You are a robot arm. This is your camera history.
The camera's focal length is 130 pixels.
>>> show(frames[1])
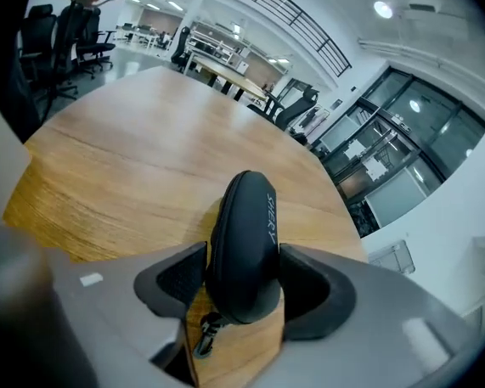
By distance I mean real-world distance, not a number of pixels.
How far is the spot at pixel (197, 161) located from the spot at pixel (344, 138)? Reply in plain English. The Euclidean distance from the spot at pixel (197, 161) to the spot at pixel (344, 138) measures 4540 millimeters.
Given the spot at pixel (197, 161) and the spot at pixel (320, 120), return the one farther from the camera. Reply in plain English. Between the spot at pixel (197, 161) and the spot at pixel (320, 120), the one lying at greater depth is the spot at pixel (320, 120).
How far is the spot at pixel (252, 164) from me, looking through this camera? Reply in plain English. From the lens, the spot at pixel (252, 164) is about 257 millimeters away.
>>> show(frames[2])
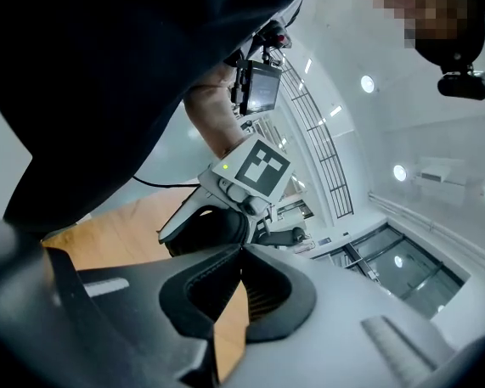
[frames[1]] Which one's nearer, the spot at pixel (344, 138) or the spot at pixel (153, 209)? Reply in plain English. In the comparison between the spot at pixel (344, 138) and the spot at pixel (153, 209), the closer to the camera is the spot at pixel (153, 209).
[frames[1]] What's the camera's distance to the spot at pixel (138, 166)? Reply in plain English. The depth at the spot at pixel (138, 166) is 124 millimeters.
